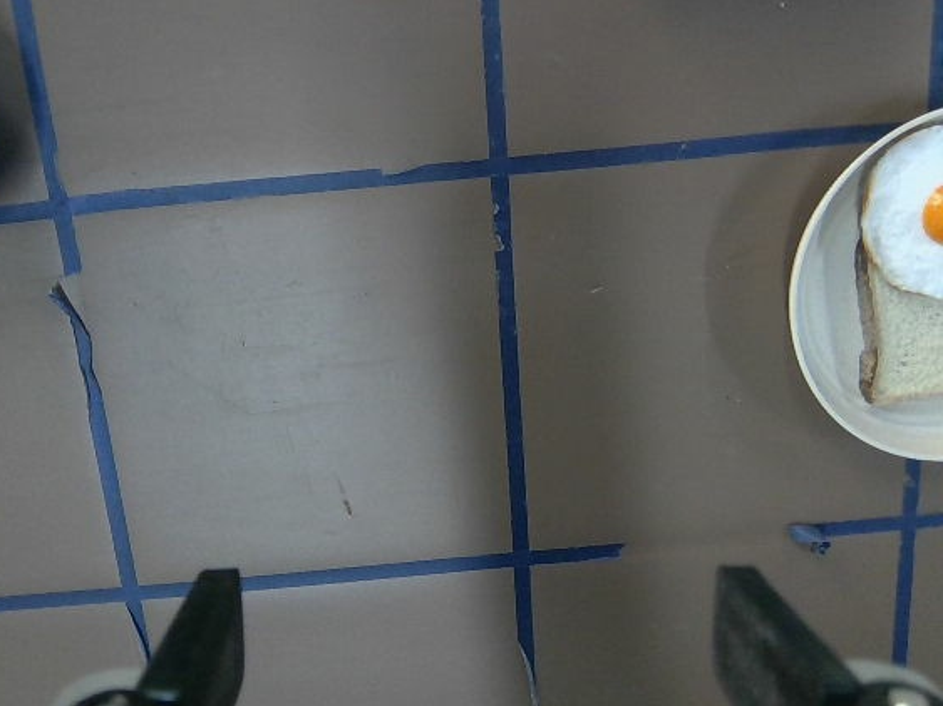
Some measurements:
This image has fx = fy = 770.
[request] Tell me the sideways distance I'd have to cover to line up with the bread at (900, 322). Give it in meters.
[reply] Right 0.257 meters
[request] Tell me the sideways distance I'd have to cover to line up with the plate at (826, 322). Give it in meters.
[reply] Right 0.220 meters
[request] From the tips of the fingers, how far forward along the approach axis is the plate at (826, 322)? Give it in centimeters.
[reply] 27.7 centimeters
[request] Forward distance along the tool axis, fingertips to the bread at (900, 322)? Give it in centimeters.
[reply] 26.9 centimeters
